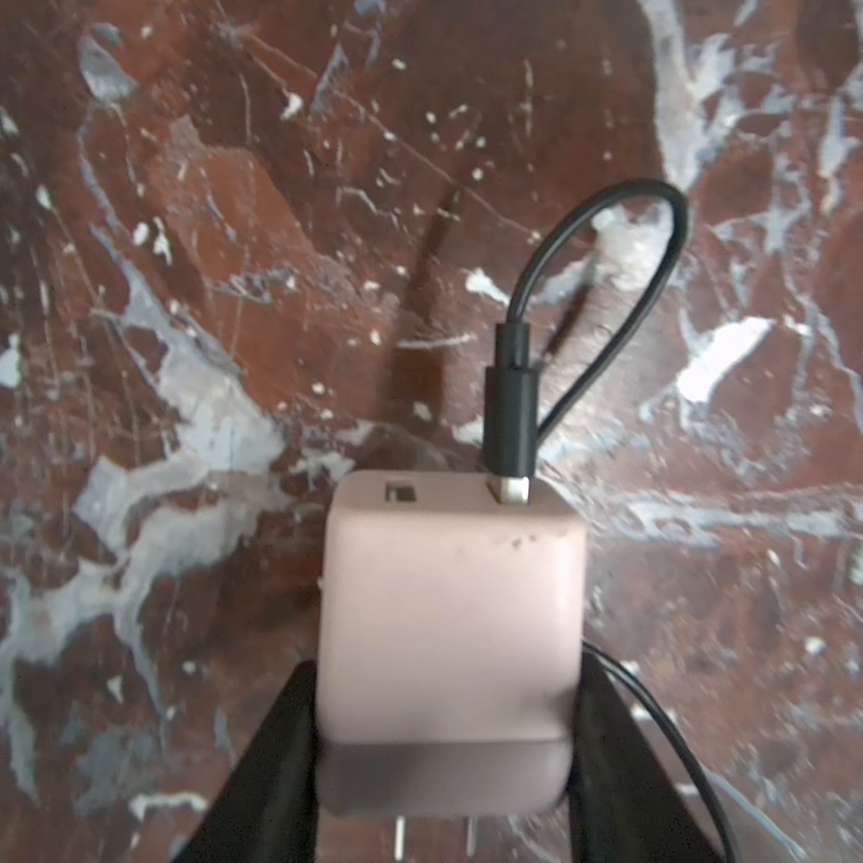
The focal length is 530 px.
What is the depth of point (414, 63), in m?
0.104
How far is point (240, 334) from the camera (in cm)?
10.3
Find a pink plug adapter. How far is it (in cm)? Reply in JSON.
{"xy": [452, 573], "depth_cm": 7.9}
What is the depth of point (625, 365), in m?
0.120
